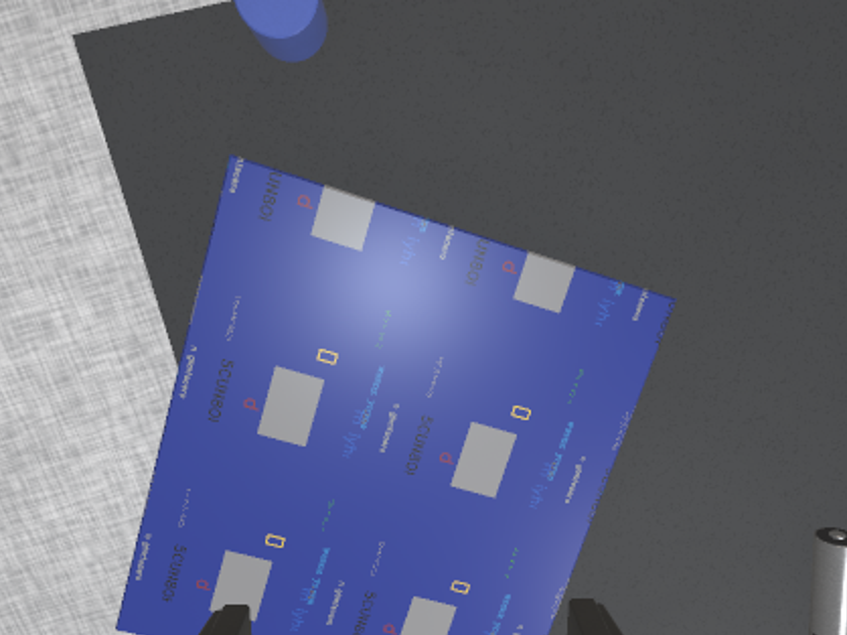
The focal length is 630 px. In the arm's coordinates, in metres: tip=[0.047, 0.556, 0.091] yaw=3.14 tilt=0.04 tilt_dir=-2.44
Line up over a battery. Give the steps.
Battery: at (833, 601)
Where the gripper would land: (404, 492)
Offset right in the picture ≈ 0.190 m
Offset up in the picture ≈ -0.074 m
Picture right, in the arm's axes = (cos(yaw), sin(yaw)) = (cos(3.14), sin(3.14)) = (-1.000, 0.002)
Picture up, in the arm's axes = (-sin(yaw), cos(yaw)) = (-0.002, -1.000)
Move = offset right · picture right + offset up · picture up = 0.190 · (-1.000, 0.002) + (-0.074) · (-0.002, -1.000) = (-0.190, 0.074) m
Target = tip + move = (0.047, 0.556) + (-0.190, 0.074) = (-0.143, 0.630) m
Length of the move = √((-0.190)² + 0.074²) = 0.204 m
Lined up already (within 0.02 m)? 0.204 ≥ 0.02, so no
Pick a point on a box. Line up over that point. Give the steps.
Box: at (383, 443)
Where the gripper would land: (404, 492)
Offset right in the picture ≈ -0.007 m
Offset up in the picture ≈ 0.018 m
Picture right, in the arm's axes = (cos(yaw), sin(yaw)) = (cos(3.14), sin(3.14)) = (-1.000, 0.002)
Picture up, in the arm's axes = (-sin(yaw), cos(yaw)) = (-0.002, -1.000)
Move = offset right · picture right + offset up · picture up = -0.007 · (-1.000, 0.002) + 0.018 · (-0.002, -1.000) = (0.007, -0.018) m
Target = tip + move = (0.047, 0.556) + (0.007, -0.018) = (0.054, 0.538) m
Length of the move = √(0.007² + (-0.018)²) = 0.019 m
Lined up already (within 0.02 m)? 0.019 < 0.02, so yes
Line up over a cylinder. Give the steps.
Cylinder: at (286, 25)
Where the gripper would land: (404, 492)
Offset right in the picture ≈ -0.036 m
Offset up in the picture ≈ 0.153 m
Picture right, in the arm's axes = (cos(yaw), sin(yaw)) = (cos(3.14), sin(3.14)) = (-1.000, 0.002)
Picture up, in the arm's axes = (-sin(yaw), cos(yaw)) = (-0.002, -1.000)
Move = offset right · picture right + offset up · picture up = -0.036 · (-1.000, 0.002) + 0.153 · (-0.002, -1.000) = (0.036, -0.153) m
Target = tip + move = (0.047, 0.556) + (0.036, -0.153) = (0.083, 0.403) m
Length of the move = √(0.036² + (-0.153)²) = 0.157 m
Lined up already (within 0.02 m)? 0.157 ≥ 0.02, so no
